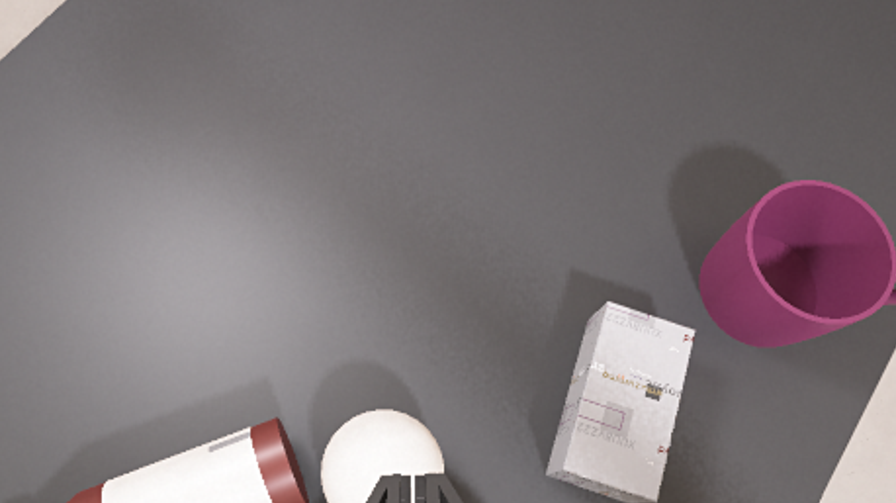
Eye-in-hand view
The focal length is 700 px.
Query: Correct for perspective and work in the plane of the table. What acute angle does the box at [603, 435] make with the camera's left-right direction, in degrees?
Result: 72°
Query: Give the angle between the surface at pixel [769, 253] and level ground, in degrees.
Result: 0°
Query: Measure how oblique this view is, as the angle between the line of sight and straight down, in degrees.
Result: 22°
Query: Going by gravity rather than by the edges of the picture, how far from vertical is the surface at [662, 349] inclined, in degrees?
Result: 90°
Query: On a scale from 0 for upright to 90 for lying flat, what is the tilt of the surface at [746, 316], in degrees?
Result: 3°
